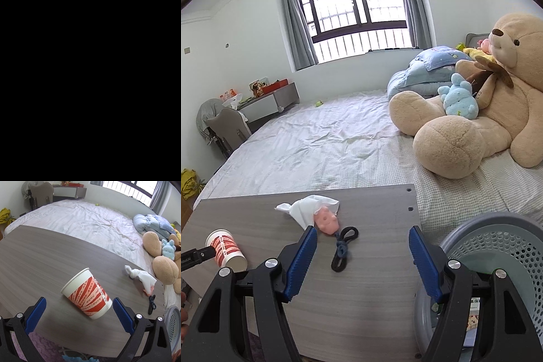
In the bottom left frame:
camera range to the red-and-white paper cup near (88, 294) = 13 cm.
the red-and-white paper cup near (88, 294) - width = 6 cm.
range the red-and-white paper cup near (88, 294) to the grey wooden table near (31, 264) = 18 cm.
